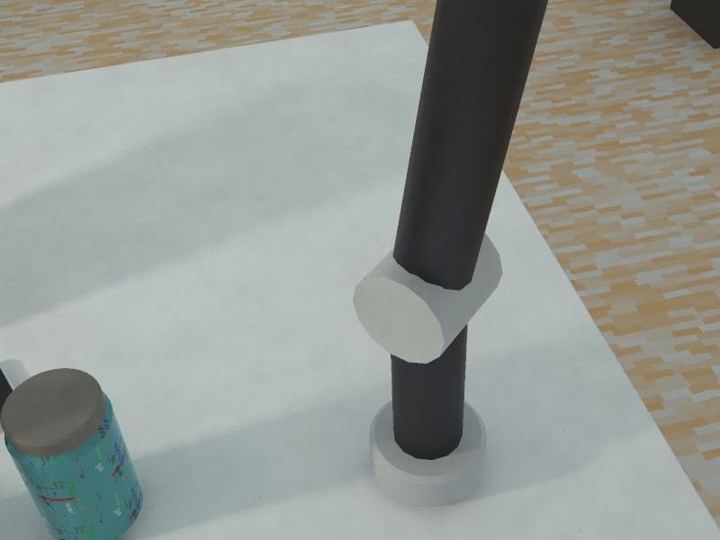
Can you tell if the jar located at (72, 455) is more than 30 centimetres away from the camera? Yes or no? yes
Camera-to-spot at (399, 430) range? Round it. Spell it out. sixty-five centimetres
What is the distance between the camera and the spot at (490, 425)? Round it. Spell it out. seventy-two centimetres
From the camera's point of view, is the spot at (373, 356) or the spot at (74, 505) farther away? the spot at (373, 356)
